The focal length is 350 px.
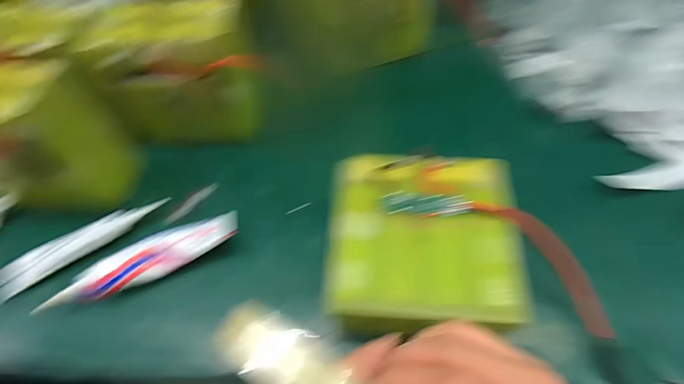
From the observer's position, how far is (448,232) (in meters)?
0.28

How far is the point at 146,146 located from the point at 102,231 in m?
0.11

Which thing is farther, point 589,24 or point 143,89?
point 589,24

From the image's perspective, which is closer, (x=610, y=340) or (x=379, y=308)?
(x=379, y=308)

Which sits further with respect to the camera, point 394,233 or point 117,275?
point 117,275

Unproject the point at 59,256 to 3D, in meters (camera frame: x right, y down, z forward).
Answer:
(-0.303, 0.070, 0.371)

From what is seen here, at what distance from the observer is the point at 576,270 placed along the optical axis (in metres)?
0.29

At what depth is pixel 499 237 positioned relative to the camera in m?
0.27

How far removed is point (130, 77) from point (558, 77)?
0.51 m

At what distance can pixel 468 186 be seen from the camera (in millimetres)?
307

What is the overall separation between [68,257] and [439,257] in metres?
0.39

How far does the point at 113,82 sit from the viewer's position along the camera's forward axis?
13.89 inches

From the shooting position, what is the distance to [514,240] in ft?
0.90

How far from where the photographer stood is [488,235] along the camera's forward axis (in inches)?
10.79

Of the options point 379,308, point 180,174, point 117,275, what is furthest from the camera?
point 180,174

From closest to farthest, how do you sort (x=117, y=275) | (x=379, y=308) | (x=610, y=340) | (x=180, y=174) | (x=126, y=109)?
(x=379, y=308), (x=610, y=340), (x=117, y=275), (x=126, y=109), (x=180, y=174)

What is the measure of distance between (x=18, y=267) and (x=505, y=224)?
486mm

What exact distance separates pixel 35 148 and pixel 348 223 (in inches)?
12.78

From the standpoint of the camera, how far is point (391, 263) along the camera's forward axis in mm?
269

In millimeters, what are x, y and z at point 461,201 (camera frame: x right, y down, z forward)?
(101, 8, 293)

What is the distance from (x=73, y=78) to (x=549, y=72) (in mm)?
554

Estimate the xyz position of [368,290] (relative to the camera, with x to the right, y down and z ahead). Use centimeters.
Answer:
(2.0, 7.4, 26.2)

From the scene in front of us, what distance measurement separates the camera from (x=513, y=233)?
10.94 inches
